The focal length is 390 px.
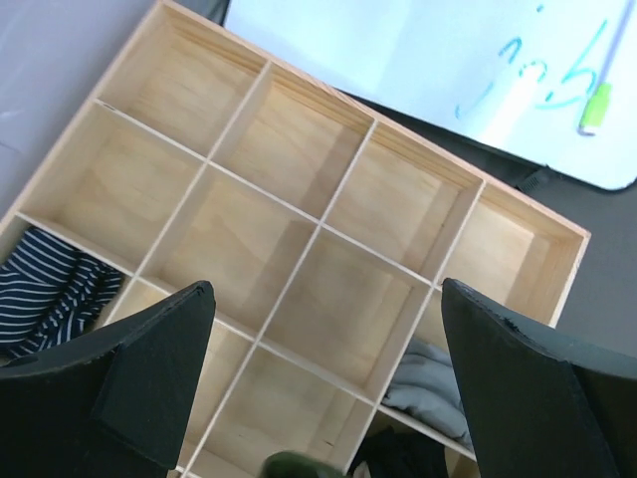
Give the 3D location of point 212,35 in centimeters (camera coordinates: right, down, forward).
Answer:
(-10.1, -18.6, 35.1)

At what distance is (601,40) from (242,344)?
1.335 feet

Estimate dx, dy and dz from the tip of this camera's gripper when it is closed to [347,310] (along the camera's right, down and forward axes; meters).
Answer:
(0.022, 0.047, 0.216)

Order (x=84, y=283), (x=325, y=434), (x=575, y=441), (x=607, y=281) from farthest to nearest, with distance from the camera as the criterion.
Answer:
(x=607, y=281) > (x=325, y=434) > (x=84, y=283) > (x=575, y=441)

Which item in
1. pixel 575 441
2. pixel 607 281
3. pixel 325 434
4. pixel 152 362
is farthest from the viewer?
pixel 607 281

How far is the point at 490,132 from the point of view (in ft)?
1.14

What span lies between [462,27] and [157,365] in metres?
0.37

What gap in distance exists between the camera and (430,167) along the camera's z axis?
377 mm

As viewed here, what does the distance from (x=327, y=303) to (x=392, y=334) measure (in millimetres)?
66

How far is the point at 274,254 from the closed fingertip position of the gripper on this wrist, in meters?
0.22

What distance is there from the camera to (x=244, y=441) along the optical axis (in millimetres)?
341

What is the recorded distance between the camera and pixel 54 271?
0.31 metres

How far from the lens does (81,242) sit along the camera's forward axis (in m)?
0.32

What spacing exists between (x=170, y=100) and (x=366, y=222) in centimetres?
22.5

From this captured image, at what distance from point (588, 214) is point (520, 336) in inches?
15.50

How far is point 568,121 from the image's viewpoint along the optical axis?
33.6cm

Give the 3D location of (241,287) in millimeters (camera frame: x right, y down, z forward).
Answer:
(-76, 44, 359)

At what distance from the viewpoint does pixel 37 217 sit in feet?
1.05

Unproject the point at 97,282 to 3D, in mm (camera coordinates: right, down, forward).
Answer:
(-194, 36, 330)

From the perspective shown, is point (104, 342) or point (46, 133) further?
point (46, 133)

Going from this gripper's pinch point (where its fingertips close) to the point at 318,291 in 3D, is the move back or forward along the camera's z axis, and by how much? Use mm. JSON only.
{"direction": "forward", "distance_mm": 216}

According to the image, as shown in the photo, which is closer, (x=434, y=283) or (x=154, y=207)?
(x=434, y=283)

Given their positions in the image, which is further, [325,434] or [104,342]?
[325,434]

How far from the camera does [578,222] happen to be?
1.316 feet

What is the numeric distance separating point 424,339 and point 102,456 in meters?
0.32

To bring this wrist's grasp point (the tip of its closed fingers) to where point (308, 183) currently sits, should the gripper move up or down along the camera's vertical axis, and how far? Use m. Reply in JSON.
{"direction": "up", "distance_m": 0.073}

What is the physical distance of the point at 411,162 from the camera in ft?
1.27
